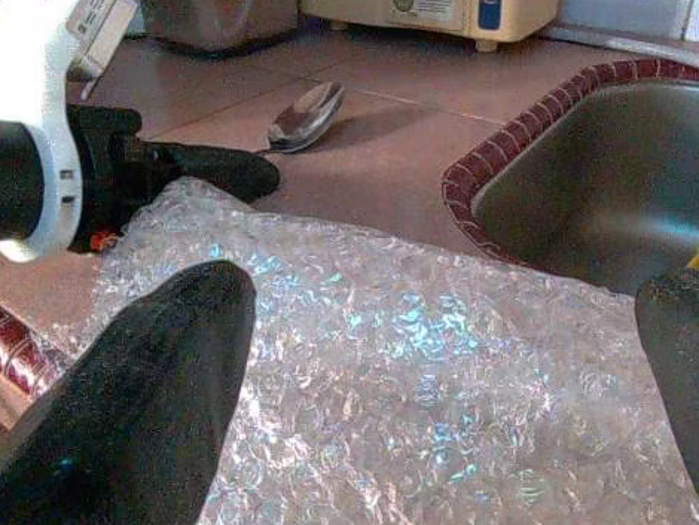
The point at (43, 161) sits 0.22 metres from the camera.
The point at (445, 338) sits 0.16 metres from the camera.
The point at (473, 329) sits 0.15 metres from the camera.
